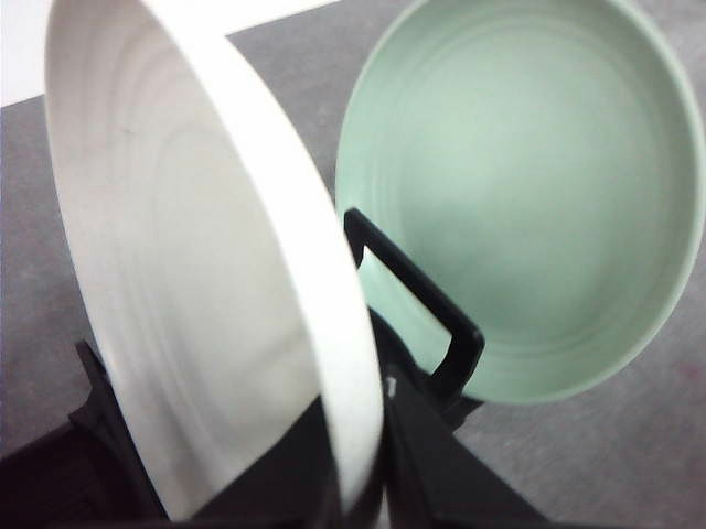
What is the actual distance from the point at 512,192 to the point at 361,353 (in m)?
0.192

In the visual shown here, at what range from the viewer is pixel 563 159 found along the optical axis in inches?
9.32

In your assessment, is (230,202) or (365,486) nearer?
(365,486)

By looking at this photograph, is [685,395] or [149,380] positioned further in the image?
[685,395]

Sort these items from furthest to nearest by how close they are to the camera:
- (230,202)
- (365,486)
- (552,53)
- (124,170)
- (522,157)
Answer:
(522,157), (552,53), (124,170), (230,202), (365,486)

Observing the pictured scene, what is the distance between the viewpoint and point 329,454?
8.6 centimetres

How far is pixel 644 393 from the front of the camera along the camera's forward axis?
0.974ft

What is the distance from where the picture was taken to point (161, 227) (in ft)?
0.672

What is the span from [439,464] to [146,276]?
18.8 cm

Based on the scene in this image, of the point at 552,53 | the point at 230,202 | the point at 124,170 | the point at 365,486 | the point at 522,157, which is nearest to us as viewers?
the point at 365,486

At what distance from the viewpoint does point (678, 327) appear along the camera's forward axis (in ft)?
1.068

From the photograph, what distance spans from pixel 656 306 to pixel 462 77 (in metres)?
0.152

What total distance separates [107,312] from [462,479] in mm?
217

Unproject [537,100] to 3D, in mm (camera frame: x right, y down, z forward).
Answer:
(82, -78, 242)

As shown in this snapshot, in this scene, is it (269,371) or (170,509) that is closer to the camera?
(269,371)

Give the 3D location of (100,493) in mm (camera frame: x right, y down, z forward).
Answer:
(-133, 114, 250)

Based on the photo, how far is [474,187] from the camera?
27.8 centimetres

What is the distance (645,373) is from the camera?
0.305 meters

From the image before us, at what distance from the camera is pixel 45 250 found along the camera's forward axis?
0.360 metres

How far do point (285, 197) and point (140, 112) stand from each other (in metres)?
0.120

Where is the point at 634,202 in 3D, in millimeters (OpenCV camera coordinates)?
(111, -26, 210)

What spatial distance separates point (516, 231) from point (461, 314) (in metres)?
0.058

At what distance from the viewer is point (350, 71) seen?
0.514 m
